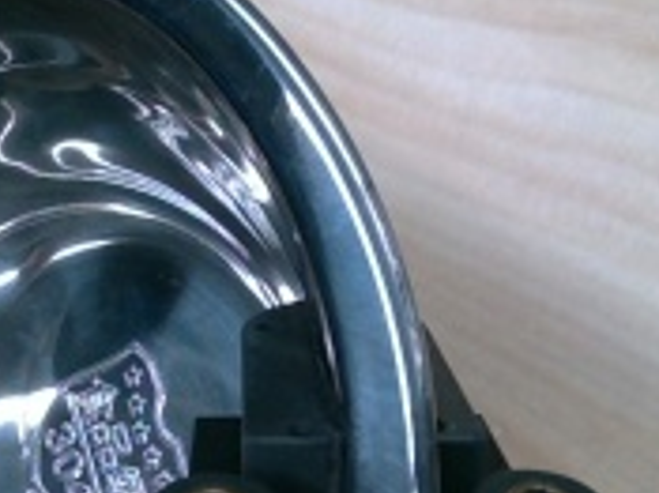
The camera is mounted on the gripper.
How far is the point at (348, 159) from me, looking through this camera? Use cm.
7.7 centimetres, roughly.
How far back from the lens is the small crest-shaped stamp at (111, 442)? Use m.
It's about 0.128 metres away.
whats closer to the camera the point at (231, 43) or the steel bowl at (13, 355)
Pretty sure it's the point at (231, 43).
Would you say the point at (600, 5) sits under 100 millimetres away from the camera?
no
